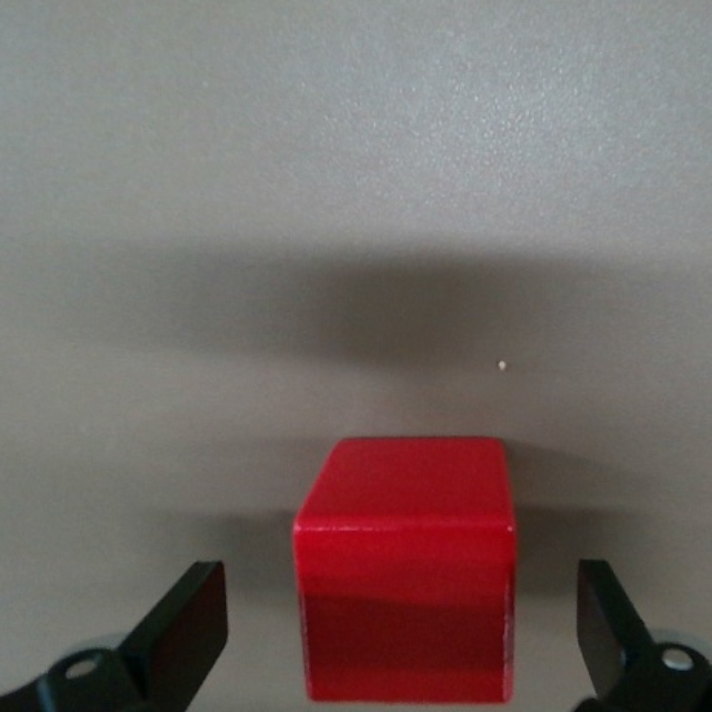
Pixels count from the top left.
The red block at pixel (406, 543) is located thirty-nine millimetres from the end effector's fingertips.
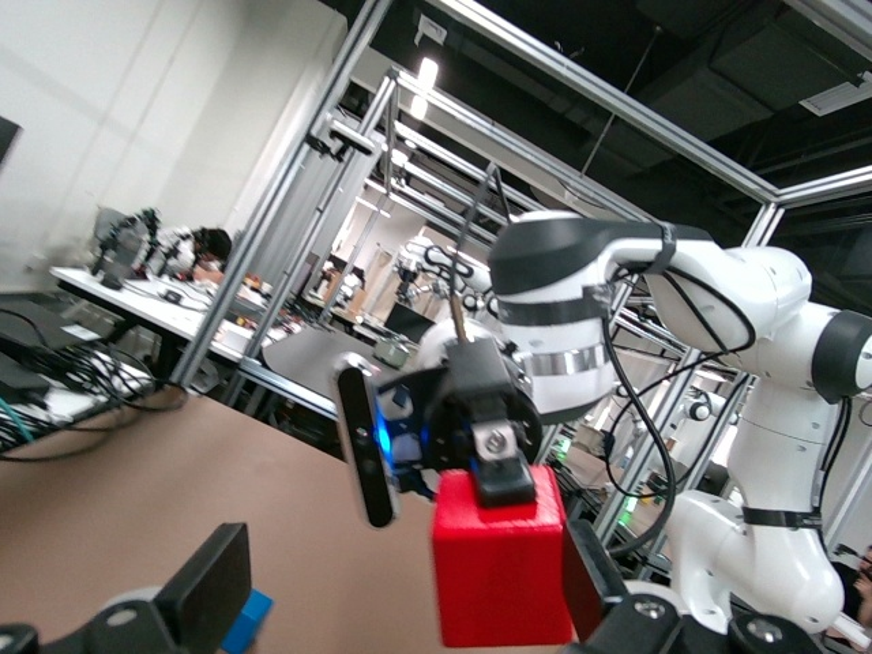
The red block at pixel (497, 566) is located eighty-nine millimetres from the end effector's fingertips.
